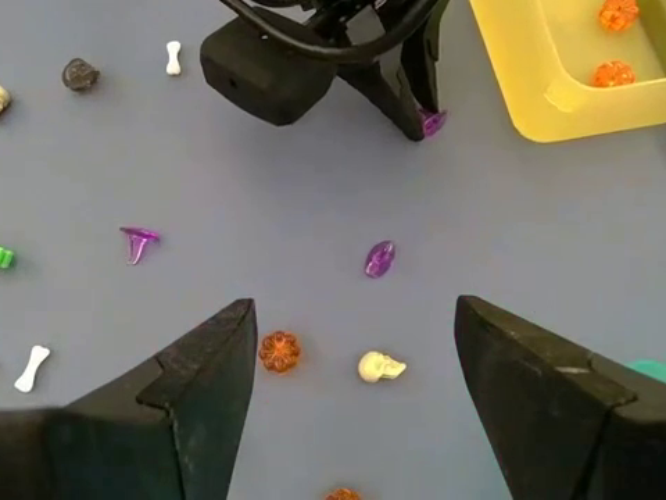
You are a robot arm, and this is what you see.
[INFO] range to the point at (428, 222): 10.9 in
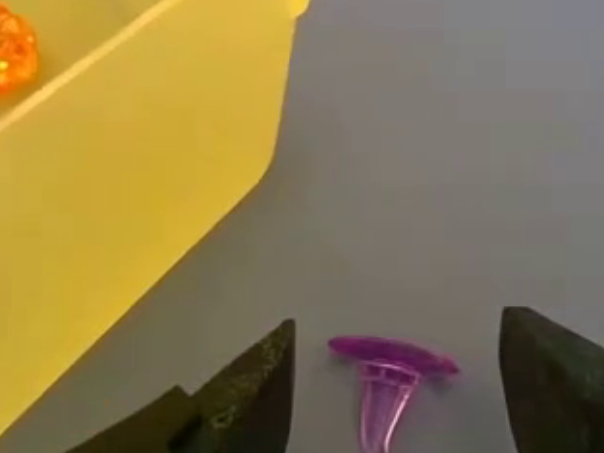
[INFO] range to the point at (579, 124): 5.5 in
